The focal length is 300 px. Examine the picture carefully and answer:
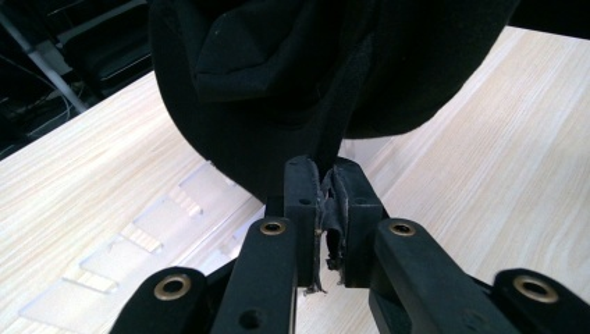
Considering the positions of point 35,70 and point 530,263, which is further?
point 35,70

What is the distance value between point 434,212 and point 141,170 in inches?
11.74

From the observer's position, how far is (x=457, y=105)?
31.8cm

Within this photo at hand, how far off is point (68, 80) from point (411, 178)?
5.054ft

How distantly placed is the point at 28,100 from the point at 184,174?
1.624 metres

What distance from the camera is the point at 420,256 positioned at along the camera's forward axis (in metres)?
0.063

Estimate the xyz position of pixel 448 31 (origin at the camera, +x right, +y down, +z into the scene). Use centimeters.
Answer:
(4.8, -4.3, 9.4)

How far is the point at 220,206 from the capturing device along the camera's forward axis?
10.16 inches

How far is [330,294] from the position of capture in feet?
0.720

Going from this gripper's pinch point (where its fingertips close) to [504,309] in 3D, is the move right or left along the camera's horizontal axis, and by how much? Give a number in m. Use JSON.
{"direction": "right", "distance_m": 0.029}

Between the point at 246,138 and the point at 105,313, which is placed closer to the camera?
the point at 246,138

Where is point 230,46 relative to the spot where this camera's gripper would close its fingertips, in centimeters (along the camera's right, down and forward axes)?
(-3.9, -6.1, 2.1)

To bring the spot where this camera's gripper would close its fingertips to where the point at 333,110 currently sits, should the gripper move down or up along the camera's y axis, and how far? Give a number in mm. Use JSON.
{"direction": "up", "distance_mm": 25}

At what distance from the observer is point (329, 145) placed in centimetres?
10.0

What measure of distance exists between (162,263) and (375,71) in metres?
0.218

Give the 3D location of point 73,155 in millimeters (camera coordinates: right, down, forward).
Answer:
(-273, -15, 368)

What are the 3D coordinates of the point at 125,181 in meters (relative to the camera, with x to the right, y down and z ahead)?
(-0.183, 0.015, 0.325)

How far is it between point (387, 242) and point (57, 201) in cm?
37.6

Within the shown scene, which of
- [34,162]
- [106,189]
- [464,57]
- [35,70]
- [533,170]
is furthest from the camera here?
[35,70]

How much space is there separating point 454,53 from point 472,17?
1.1 cm

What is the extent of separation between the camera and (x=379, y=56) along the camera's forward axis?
10.4cm

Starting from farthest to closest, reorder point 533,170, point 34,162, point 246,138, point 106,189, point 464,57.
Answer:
point 34,162, point 106,189, point 533,170, point 246,138, point 464,57

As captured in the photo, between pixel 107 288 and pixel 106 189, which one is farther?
pixel 106 189

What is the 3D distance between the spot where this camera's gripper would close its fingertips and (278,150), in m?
0.067

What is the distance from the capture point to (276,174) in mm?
181

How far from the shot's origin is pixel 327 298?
21.8cm

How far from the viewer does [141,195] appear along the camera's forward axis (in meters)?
0.309
